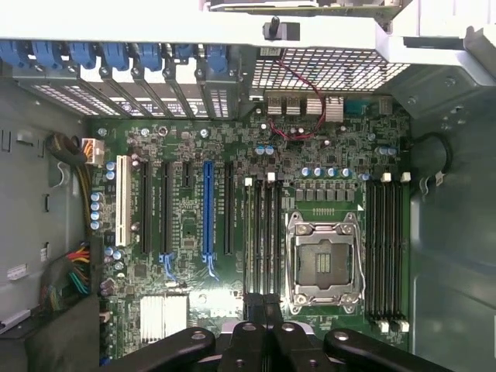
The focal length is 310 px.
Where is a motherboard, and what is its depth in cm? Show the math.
Position in the image: (215, 211)
Opposite edges: (94, 233), (408, 223)
Size in the image = sqrt((408 - 94)^2 + (233 - 223)^2) = 314 px
True size: about 32.0 cm
Distance = focal length * true size / size in the image = 310 * 32.0 / 314 = 31.6 cm
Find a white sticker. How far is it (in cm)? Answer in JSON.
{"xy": [266, 52], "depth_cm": 17.3}
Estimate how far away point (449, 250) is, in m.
0.262
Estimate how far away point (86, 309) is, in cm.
25.6
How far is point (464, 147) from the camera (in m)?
0.245
